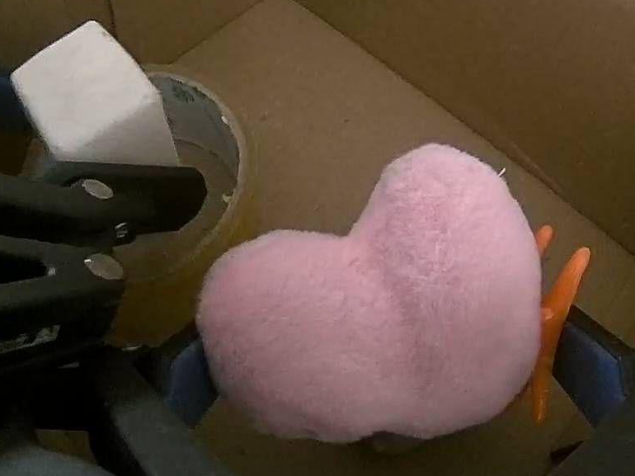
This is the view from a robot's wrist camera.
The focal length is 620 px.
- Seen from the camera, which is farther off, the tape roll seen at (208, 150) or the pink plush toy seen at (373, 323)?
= tape roll
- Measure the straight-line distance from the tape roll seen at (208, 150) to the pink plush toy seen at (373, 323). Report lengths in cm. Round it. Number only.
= 14
